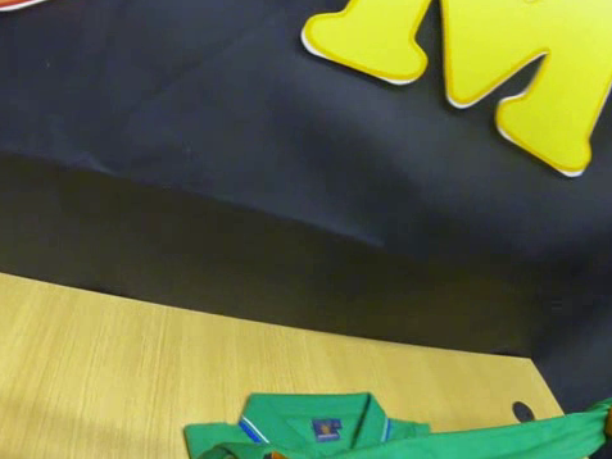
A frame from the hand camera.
How much distance separates the camera from the spot at pixel <376, 299>? Roughly is fine. 492 millimeters
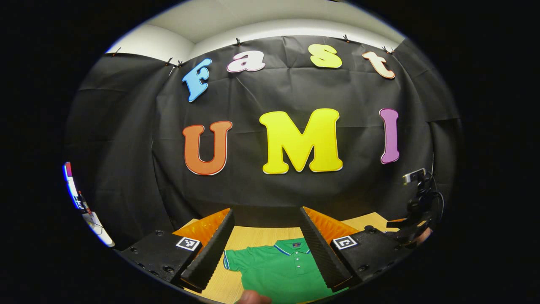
How much distance separates the camera from the spot at pixel <239, 188>? Roughly is fine. 591 millimeters
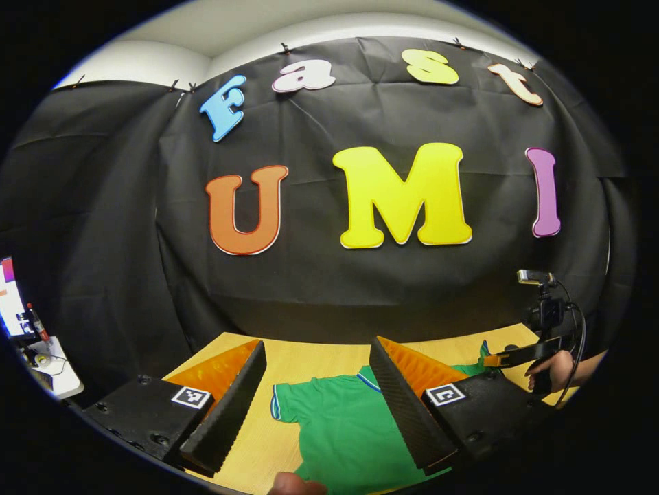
How much distance separates the camera from the spot at pixel <222, 368>? Roughly is fine. 94 millimeters
